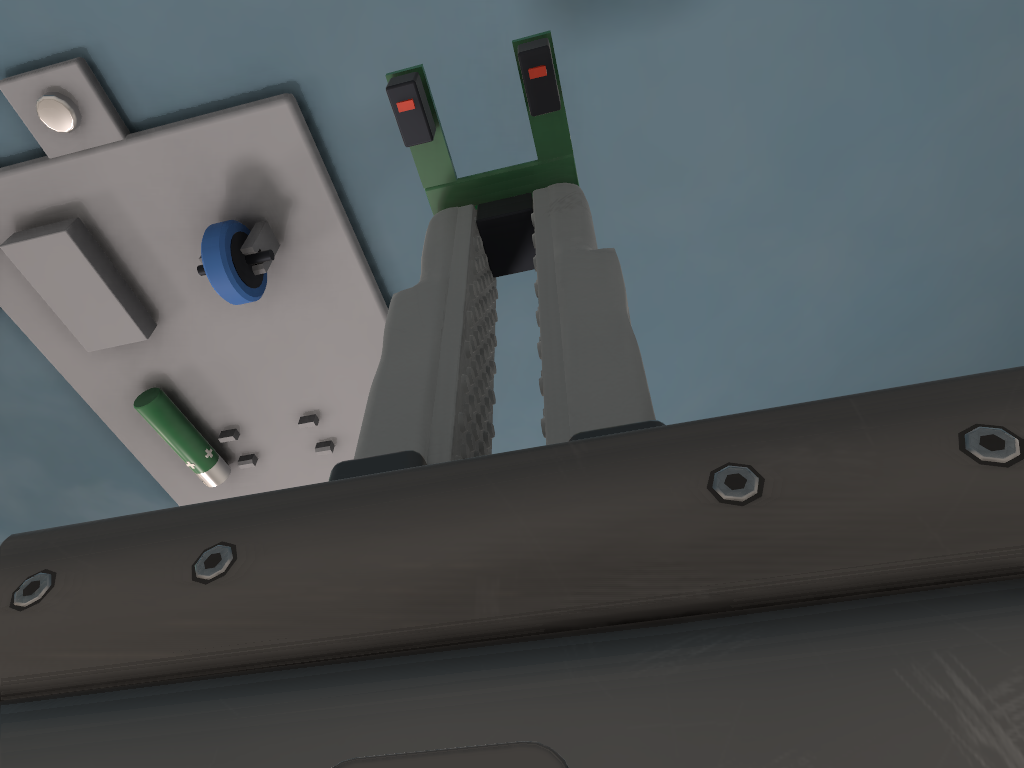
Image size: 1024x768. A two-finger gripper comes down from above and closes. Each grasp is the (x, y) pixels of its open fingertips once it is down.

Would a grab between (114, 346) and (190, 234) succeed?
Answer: No

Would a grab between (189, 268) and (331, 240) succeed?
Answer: Yes

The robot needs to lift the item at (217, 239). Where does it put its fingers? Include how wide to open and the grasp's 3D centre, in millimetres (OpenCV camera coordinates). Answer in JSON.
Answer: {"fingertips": [[191, 250], [316, 236]], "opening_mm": 37, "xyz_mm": [-74, -40, 195]}

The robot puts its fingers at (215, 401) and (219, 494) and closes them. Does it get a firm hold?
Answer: No

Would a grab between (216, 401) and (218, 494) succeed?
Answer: No

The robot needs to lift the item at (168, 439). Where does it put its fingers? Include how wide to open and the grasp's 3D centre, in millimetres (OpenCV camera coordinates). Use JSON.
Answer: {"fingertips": [[158, 450], [226, 415]], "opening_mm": 36, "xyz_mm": [-118, 18, 252]}

